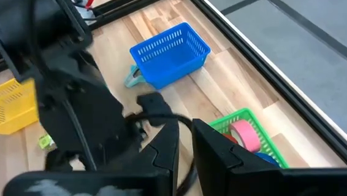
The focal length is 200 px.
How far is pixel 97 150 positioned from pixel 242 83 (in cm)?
35.3

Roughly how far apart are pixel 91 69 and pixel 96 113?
40mm

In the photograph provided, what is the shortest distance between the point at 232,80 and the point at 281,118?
127 mm

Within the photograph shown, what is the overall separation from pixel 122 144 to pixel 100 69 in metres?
0.365

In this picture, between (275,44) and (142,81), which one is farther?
(275,44)

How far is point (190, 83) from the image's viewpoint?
1.519ft

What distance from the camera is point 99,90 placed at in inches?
6.44

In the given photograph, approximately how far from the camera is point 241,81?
45.0 cm

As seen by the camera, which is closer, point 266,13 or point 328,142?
point 328,142

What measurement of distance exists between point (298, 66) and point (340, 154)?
4.427 feet

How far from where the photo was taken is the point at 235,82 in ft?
1.478

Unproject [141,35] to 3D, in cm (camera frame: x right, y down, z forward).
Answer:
(-9.1, -17.7, 56.1)

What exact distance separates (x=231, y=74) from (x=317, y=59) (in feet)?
4.671

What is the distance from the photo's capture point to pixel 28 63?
132 mm

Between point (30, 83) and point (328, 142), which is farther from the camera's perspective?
point (30, 83)

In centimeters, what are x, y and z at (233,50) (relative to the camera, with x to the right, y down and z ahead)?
(14.8, -11.7, 49.4)

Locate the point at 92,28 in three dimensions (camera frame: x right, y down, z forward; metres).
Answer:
(-0.243, -0.209, 0.593)

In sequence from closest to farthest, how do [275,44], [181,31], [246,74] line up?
1. [246,74]
2. [181,31]
3. [275,44]

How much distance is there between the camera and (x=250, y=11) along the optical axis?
181.0 cm

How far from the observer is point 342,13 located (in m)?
1.677

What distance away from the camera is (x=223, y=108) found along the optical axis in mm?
425

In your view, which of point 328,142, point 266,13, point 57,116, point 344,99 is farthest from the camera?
point 266,13

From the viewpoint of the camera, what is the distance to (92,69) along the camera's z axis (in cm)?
15.8
